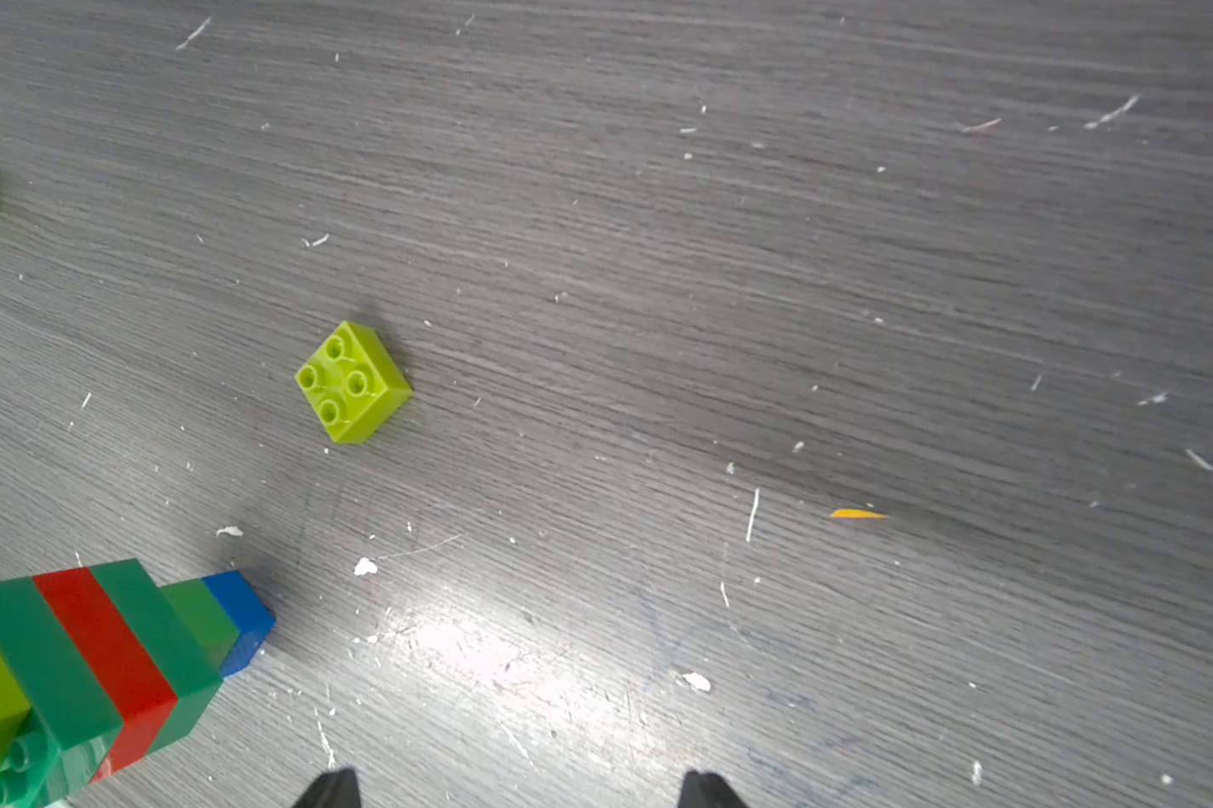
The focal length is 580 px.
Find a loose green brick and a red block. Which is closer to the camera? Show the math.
Loose green brick: at (354, 384), depth ~ 22.2 cm
Red block: at (95, 656), depth ~ 19.5 cm
Comparison: 19.5 < 22.2
Closer: red block
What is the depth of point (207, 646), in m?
0.227
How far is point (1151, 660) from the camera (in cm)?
15.5
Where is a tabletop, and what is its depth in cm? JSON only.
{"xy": [892, 309], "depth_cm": 17.4}
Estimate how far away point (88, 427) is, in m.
0.310
